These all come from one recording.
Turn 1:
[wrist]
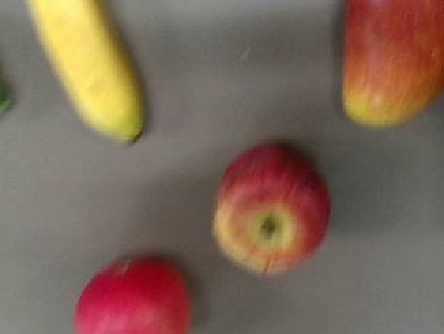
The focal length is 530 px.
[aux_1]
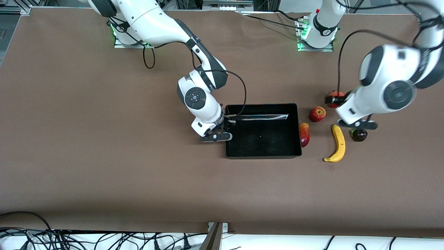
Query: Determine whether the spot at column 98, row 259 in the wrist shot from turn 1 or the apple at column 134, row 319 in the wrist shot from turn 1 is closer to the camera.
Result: the apple at column 134, row 319 in the wrist shot from turn 1
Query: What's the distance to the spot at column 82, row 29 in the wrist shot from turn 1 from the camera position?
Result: 29.1 cm
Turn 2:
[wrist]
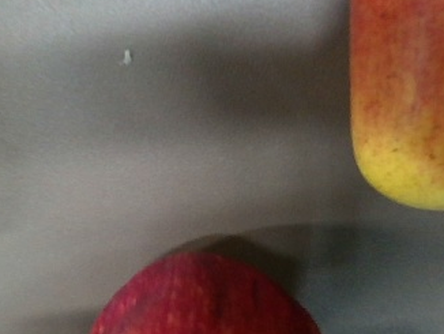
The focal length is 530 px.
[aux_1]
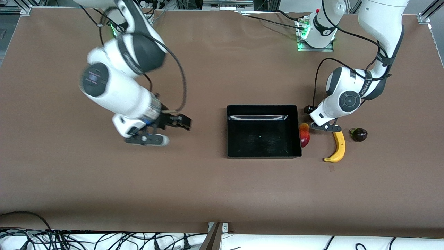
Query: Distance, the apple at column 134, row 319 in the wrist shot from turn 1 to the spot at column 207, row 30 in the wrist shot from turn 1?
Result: 18.5 cm
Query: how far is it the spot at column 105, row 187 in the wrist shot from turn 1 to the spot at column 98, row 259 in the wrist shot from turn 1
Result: 6.2 cm
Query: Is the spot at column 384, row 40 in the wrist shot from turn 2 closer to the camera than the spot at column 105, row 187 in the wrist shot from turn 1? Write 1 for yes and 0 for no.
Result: 1
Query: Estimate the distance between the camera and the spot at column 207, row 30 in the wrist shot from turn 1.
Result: 31.7 cm
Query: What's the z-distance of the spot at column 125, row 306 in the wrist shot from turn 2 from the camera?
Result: 13.8 cm
